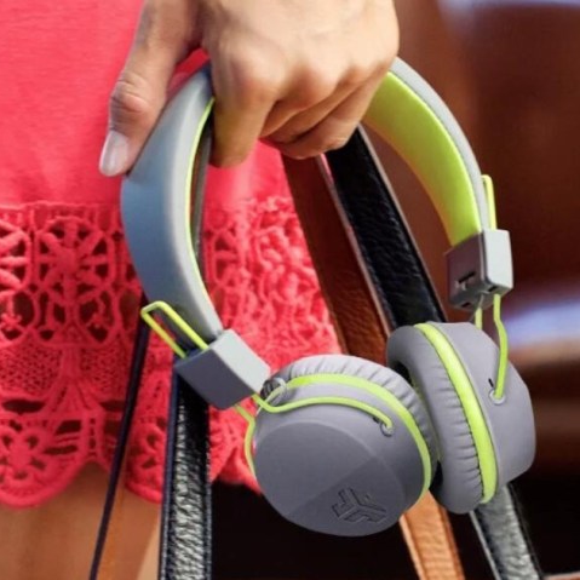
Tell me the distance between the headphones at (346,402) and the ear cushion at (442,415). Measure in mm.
~36 millimeters
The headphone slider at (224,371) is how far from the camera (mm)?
~511 millimeters
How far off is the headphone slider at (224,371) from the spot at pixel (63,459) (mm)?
~124 millimeters
